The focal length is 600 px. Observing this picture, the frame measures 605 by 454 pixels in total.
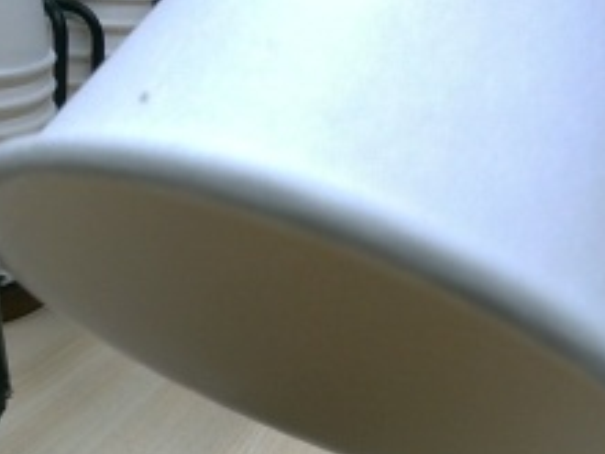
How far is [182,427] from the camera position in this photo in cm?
22.7

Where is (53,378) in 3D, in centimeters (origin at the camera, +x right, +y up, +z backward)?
(-10.3, -6.3, -23.6)

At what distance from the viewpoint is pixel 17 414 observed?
0.217m

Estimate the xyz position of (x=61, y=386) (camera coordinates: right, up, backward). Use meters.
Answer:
(-0.098, -0.065, -0.233)

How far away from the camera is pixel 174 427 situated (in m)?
0.226

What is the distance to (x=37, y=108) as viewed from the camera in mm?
245

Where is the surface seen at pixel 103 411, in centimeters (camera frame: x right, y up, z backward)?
(-7.8, -7.2, -22.6)

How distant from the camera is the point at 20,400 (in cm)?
22.3

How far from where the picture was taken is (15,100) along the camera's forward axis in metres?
0.232

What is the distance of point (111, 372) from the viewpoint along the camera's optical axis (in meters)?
0.246

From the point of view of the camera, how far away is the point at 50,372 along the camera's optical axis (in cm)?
23.9

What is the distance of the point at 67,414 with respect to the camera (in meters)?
0.222
